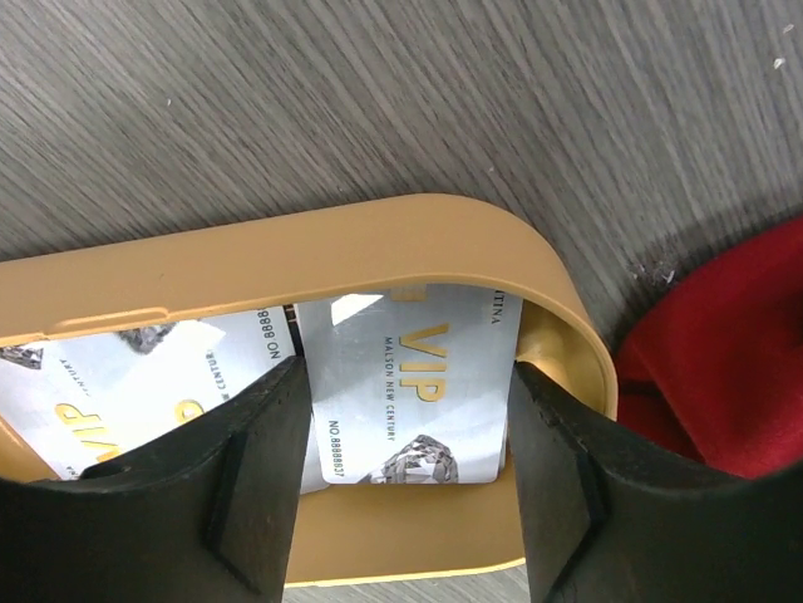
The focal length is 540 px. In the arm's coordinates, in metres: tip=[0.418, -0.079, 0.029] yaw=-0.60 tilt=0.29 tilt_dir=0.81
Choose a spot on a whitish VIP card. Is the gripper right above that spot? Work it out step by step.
Whitish VIP card: pixel (409, 348)
Spot straight below the gripper: (406, 370)
Offset right in the picture ≈ 0.000 m
Offset up in the picture ≈ 0.010 m
Picture right, in the arm's axes = (cos(yaw), sin(yaw)) = (cos(-0.60), sin(-0.60)) = (0.825, -0.565)
Picture up, in the arm's axes = (-sin(yaw), cos(yaw)) = (0.565, 0.825)
Move = offset right · picture right + offset up · picture up = 0.000 · (0.825, -0.565) + 0.010 · (0.565, 0.825) = (0.006, 0.008) m
New position = tip + move = (0.418, -0.079) + (0.006, 0.008) = (0.424, -0.071) m
Distance to move = √(0.006² + 0.008²) = 0.010 m
Lined up (within 0.02 m)? 0.010 < 0.02, so yes
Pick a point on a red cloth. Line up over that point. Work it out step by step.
Red cloth: pixel (782, 363)
Spot straight below the gripper: (406, 370)
Offset right in the picture ≈ 0.085 m
Offset up in the picture ≈ 0.019 m
Picture right, in the arm's axes = (cos(yaw), sin(yaw)) = (cos(-0.60), sin(-0.60)) = (0.825, -0.565)
Picture up, in the arm's axes = (-sin(yaw), cos(yaw)) = (0.565, 0.825)
Move = offset right · picture right + offset up · picture up = 0.085 · (0.825, -0.565) + 0.019 · (0.565, 0.825) = (0.081, -0.032) m
New position = tip + move = (0.418, -0.079) + (0.081, -0.032) = (0.499, -0.111) m
Distance to move = √(0.081² + (-0.032)²) = 0.087 m
Lined up before moving (within 0.02 m)? 0.087 ≥ 0.02, so no
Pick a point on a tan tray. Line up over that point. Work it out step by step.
Tan tray: pixel (377, 533)
Spot straight below the gripper: (406, 370)
Offset right in the picture ≈ -0.010 m
Offset up in the picture ≈ -0.051 m
Picture right, in the arm's axes = (cos(yaw), sin(yaw)) = (cos(-0.60), sin(-0.60)) = (0.825, -0.565)
Picture up, in the arm's axes = (-sin(yaw), cos(yaw)) = (0.565, 0.825)
Move = offset right · picture right + offset up · picture up = -0.010 · (0.825, -0.565) + (-0.051) · (0.565, 0.825) = (-0.037, -0.036) m
New position = tip + move = (0.418, -0.079) + (-0.037, -0.036) = (0.381, -0.115) m
Distance to move = √((-0.037)² + (-0.036)²) = 0.052 m
Lined up before moving (within 0.02 m)? 0.052 ≥ 0.02, so no
